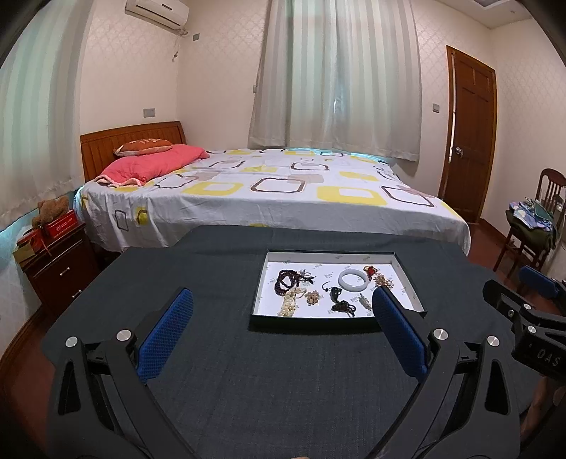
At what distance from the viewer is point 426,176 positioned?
1.908 metres

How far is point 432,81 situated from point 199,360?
264.2cm

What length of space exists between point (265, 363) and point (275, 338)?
5.1 cm

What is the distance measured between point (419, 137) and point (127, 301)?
2.387m

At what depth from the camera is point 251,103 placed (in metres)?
1.905

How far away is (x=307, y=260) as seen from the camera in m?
0.527

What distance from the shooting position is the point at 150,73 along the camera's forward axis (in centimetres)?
139.7

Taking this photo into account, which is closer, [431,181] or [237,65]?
[237,65]

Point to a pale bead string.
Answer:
(290, 304)

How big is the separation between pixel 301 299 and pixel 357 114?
185.6cm

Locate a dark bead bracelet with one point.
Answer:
(285, 281)

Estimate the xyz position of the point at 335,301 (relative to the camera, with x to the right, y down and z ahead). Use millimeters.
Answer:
(105, 147, 412)

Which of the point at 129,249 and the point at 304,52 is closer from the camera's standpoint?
the point at 129,249

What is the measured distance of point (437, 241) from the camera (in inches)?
25.45

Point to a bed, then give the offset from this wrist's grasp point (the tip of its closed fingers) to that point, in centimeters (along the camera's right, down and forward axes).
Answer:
(283,191), offset (0.0, -18.1, 72.2)

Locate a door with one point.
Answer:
[467,141]

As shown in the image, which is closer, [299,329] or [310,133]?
[299,329]

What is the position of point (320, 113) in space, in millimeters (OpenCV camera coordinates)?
(334, -1043, 1768)

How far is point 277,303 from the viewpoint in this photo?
16.06 inches

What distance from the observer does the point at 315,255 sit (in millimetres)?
522

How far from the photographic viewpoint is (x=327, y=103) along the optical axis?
1701mm

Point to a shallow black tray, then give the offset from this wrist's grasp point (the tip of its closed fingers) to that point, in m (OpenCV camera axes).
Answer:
[410, 282], offset (0.278, 0.085, 0.277)

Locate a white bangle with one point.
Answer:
(352, 281)
